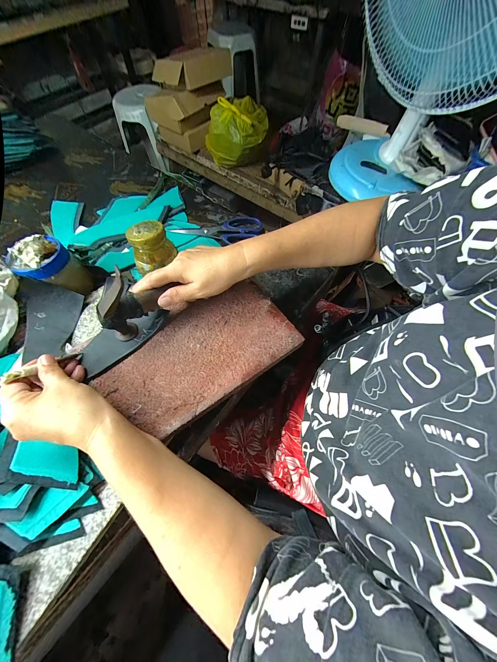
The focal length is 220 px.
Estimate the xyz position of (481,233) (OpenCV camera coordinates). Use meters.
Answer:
(0.196, -0.082, 0.188)

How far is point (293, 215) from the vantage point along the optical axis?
96.7 centimetres

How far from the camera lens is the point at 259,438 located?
464 mm

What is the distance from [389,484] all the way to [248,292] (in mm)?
274

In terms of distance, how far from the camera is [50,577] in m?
0.23

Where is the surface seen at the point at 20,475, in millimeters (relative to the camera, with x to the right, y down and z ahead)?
(-240, 152, 236)

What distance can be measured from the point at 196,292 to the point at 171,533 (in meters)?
0.24

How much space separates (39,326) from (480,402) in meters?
0.51

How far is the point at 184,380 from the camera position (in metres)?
0.29

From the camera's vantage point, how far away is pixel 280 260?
0.969 feet

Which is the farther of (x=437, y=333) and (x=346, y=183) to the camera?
(x=346, y=183)

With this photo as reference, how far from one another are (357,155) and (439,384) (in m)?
0.70

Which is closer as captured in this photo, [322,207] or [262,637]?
[262,637]

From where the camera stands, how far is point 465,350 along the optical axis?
0.583ft

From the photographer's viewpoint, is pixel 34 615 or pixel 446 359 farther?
pixel 34 615

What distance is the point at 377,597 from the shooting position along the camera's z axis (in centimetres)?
14.4

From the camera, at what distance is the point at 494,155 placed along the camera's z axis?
18.25 inches

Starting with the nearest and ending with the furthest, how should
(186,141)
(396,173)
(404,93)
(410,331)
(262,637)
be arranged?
1. (262,637)
2. (410,331)
3. (404,93)
4. (396,173)
5. (186,141)

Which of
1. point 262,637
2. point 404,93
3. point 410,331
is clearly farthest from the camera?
point 404,93

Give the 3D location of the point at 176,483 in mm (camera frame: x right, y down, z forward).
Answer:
(-71, 150, 221)

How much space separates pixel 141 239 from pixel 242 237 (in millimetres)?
195

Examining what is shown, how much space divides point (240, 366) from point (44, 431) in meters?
0.21

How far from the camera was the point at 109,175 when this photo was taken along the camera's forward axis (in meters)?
0.56
